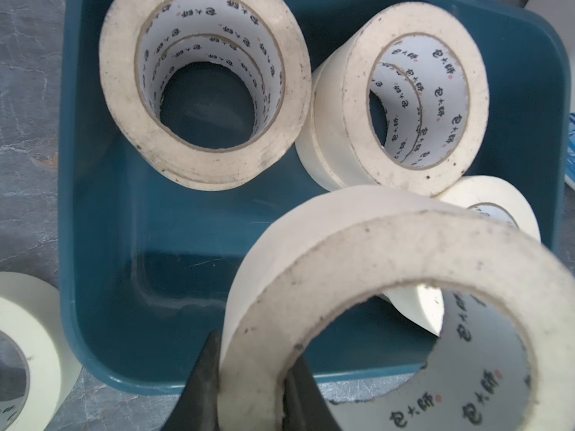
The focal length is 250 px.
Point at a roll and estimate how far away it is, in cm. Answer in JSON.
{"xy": [173, 24], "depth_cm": 14.8}
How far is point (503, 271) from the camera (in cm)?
6.9
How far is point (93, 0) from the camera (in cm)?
13.8
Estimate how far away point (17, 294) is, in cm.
16.9
